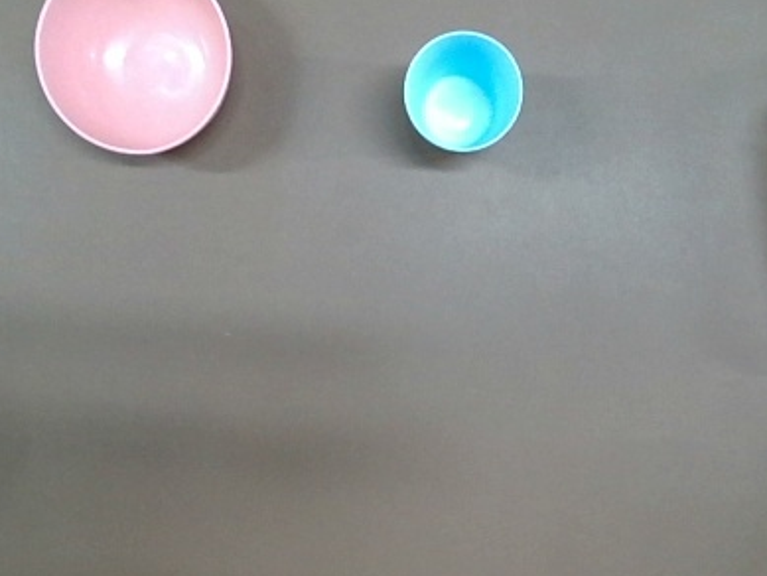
Would the blue bowl at (464, 83) go between two walls 6 centimetres apart? Return a boolean.
False

What is the depth value of the blue bowl at (464, 83)? Don't use digits.
Fifty-five centimetres.

I need the actual distance from the pink bowl at (131, 44) to the blue bowl at (464, 83), not the on-screen one. Don't use digits.
Twenty-four centimetres.

